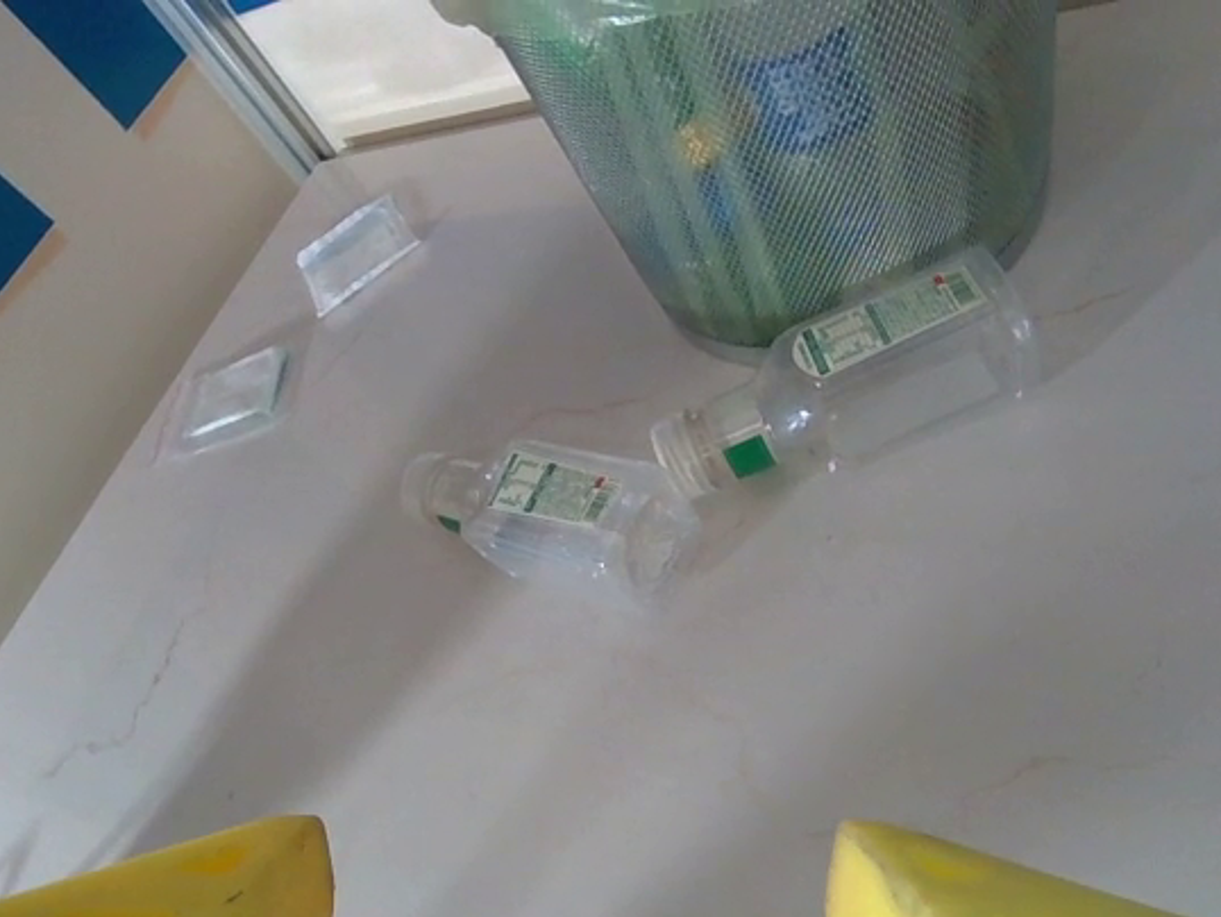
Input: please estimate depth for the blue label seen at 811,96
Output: It's roughly 12.9 inches from the lens.
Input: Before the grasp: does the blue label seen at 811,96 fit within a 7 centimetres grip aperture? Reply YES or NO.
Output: YES
